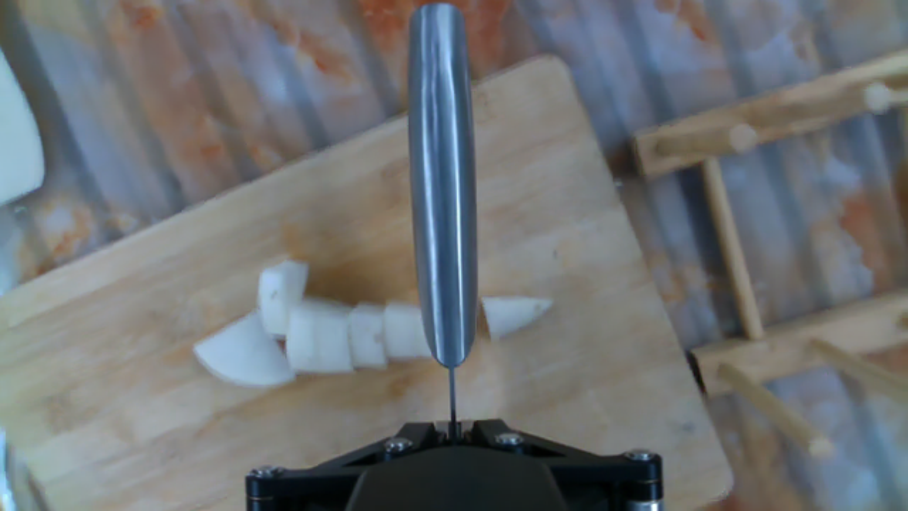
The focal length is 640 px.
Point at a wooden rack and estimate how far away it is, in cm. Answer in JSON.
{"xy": [825, 339], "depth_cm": 31.0}
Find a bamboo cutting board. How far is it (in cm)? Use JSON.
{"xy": [139, 435], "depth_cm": 33.4}
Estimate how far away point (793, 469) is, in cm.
33.4
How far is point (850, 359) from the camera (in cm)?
27.8
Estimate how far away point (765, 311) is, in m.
0.325
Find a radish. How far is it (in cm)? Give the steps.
Position in the image: (241, 355)
Edge pixels: (224, 327), (258, 386)
Span in the image = √((258 - 224)² + (386 - 327)²) = 68 px
Real span ≈ 3.3 cm
Distance from the camera = focal length × real span / span in the image = 640 × 3.3 / 68 = 31.1 cm
